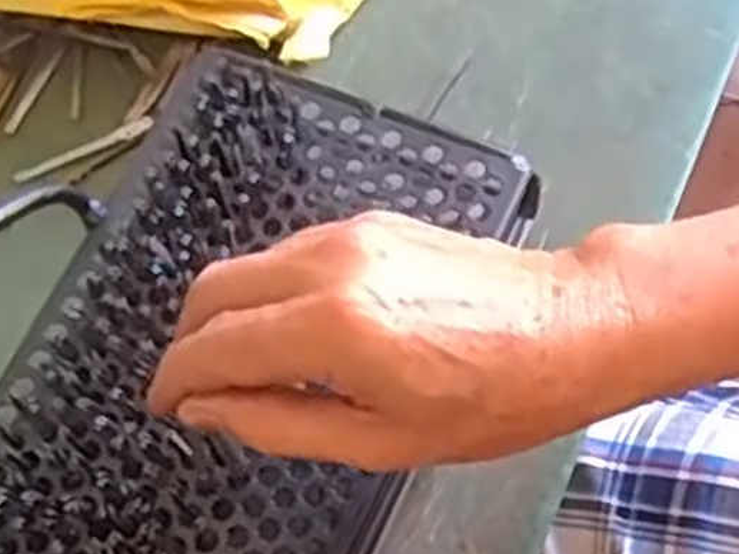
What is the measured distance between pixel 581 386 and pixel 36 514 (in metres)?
0.19

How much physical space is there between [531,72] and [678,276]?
24.9cm

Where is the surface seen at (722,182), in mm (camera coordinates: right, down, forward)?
(377, -100, 1196)

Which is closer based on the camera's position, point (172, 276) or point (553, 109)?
point (172, 276)

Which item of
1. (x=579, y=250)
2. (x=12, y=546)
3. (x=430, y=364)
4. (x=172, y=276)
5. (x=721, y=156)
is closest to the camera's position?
(x=430, y=364)

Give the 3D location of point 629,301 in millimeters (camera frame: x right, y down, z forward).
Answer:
(70, 7, 298)

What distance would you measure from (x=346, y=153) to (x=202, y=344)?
154 mm

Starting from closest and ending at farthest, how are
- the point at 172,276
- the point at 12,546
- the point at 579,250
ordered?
the point at 579,250
the point at 12,546
the point at 172,276

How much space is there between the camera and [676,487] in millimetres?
461

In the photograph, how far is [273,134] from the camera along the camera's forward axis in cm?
43.7

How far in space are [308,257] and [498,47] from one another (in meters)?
0.28

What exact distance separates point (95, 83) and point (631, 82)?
252 mm

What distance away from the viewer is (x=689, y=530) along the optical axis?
452 mm

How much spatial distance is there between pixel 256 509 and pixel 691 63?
30.4 cm

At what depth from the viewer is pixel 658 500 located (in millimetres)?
462

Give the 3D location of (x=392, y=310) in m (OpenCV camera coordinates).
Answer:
(0.006, 0.009, 0.278)

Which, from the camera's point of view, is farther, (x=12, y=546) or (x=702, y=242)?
(x=12, y=546)

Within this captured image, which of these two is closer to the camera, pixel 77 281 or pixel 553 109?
pixel 77 281

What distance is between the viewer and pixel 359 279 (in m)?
0.28

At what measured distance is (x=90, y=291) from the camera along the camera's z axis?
0.40 metres

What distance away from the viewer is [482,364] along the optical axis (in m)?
0.28

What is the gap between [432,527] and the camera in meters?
0.43

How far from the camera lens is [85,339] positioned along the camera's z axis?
1.289 feet
